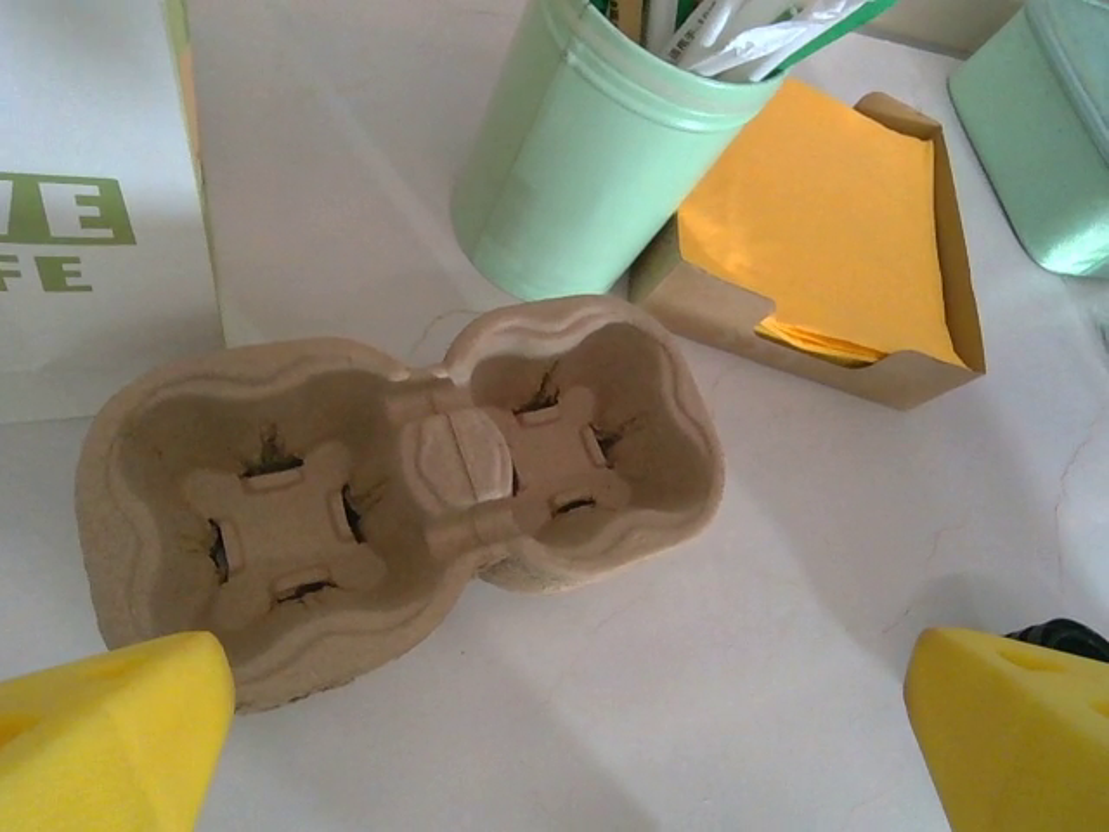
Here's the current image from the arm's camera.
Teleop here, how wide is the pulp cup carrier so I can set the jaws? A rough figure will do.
About 10 cm.

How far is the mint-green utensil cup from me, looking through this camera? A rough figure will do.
About 27 cm.

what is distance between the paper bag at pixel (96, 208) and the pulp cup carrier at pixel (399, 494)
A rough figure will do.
About 11 cm.

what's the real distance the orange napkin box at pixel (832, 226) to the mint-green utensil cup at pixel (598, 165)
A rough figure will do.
About 21 cm.

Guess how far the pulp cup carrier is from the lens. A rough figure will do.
About 22 cm.

